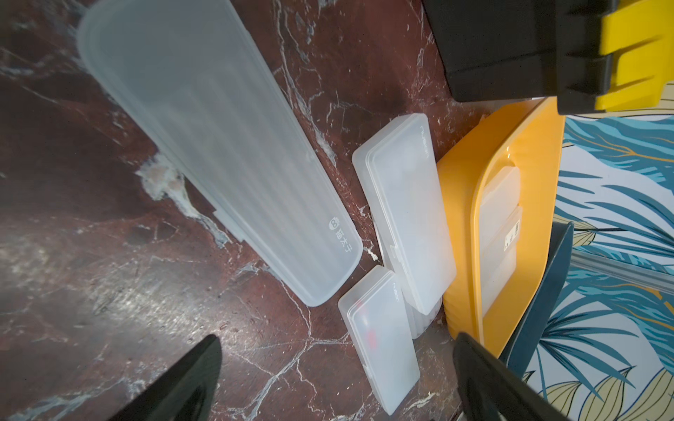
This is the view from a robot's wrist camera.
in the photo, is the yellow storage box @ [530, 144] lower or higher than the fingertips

Higher

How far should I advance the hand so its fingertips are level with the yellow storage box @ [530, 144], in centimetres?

30.8 cm

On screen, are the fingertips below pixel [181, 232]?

Yes

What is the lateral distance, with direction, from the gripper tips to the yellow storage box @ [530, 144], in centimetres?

Right by 30.2 cm

